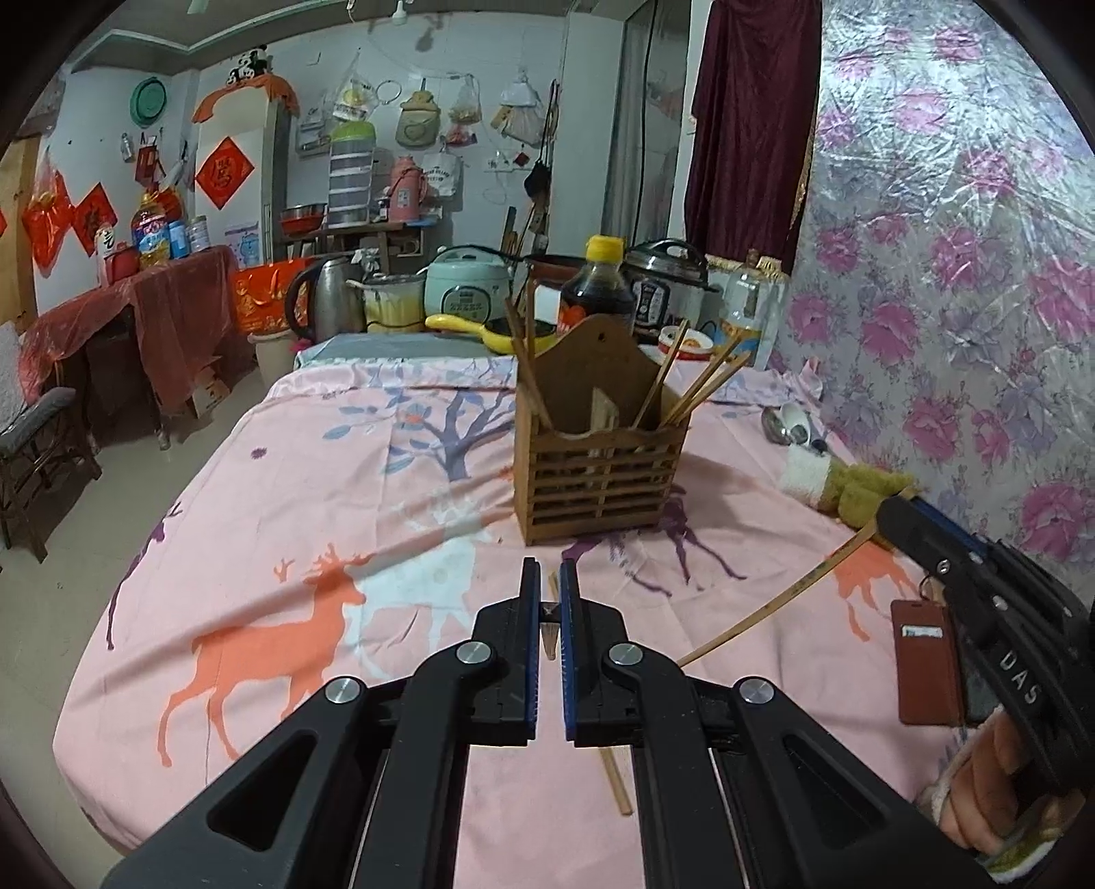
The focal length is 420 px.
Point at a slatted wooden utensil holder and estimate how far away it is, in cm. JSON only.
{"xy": [580, 479], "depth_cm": 36.6}
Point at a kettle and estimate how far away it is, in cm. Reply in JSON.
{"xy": [336, 310], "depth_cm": 90.4}
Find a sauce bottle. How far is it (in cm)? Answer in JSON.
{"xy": [595, 291], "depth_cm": 36.3}
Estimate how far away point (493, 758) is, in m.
0.22
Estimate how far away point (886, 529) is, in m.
0.13
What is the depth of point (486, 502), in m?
0.43
